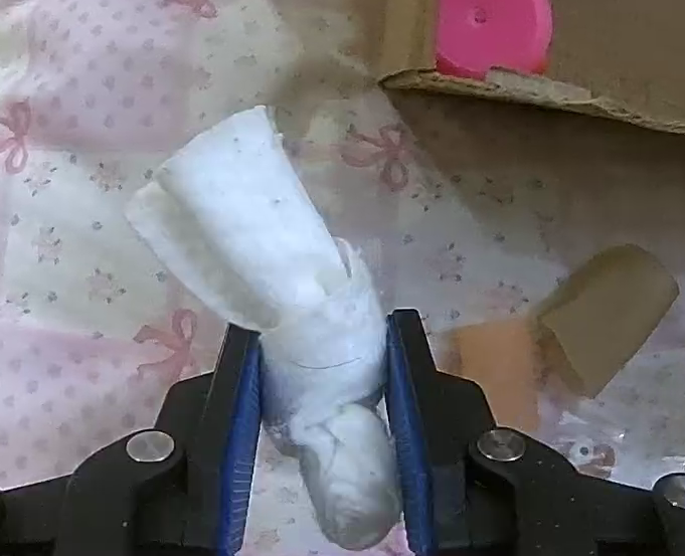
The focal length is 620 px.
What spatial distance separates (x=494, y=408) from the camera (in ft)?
0.598

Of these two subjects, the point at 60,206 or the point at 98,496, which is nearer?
the point at 98,496

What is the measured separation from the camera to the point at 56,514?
0.242 ft

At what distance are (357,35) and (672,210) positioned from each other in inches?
4.94

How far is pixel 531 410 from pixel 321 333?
0.349 ft

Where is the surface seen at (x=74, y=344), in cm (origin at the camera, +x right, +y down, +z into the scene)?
(-8.1, 2.3, 17.7)

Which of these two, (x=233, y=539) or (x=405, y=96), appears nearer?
(x=233, y=539)

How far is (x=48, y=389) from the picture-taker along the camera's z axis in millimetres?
171

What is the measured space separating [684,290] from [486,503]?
0.507ft

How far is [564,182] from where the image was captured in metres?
0.192

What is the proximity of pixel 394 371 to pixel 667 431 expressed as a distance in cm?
14.0

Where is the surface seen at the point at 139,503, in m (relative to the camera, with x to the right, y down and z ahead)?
(-0.025, 0.030, 0.073)

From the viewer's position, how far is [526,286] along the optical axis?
0.188 metres

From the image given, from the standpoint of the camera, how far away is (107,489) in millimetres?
72

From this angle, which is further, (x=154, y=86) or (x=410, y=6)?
(x=154, y=86)

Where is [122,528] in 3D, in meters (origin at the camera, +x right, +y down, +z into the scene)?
(-0.025, 0.031, 0.066)

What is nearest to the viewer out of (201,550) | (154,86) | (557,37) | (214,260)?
(201,550)

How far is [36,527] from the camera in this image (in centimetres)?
7.1

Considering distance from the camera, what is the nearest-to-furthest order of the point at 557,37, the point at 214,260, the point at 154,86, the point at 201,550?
the point at 201,550 → the point at 214,260 → the point at 154,86 → the point at 557,37

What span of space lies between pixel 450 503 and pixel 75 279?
0.144 meters

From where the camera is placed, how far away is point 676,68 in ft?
0.660

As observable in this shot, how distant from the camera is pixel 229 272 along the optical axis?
0.349 ft

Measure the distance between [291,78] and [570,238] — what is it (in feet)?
0.339
